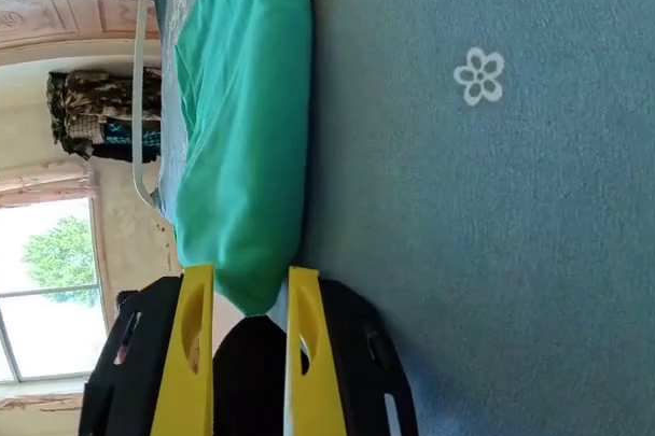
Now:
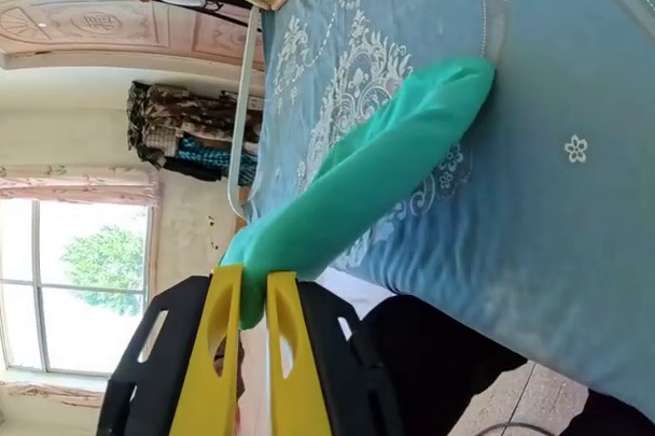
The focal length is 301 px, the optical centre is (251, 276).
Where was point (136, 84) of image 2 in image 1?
[53, 75]
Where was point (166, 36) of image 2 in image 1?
[72, 21]
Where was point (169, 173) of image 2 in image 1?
[102, 161]
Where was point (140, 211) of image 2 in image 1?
[83, 202]
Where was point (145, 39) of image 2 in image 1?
[52, 28]
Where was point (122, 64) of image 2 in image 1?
[35, 57]
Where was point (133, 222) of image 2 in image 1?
[75, 216]
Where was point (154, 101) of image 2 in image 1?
[73, 90]
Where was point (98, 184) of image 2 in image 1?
[33, 184]
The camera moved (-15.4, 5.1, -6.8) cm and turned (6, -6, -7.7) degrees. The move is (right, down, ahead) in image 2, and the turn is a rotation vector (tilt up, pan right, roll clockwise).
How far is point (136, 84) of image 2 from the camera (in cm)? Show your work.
Same point in image 1: (53, 75)
Lens distortion: too large to triangulate
Depth by eye ≈ 190.5 cm
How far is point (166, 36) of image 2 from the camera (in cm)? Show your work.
Same point in image 1: (72, 21)
Lens distortion: too large to triangulate
Depth by eye ≈ 137.1 cm
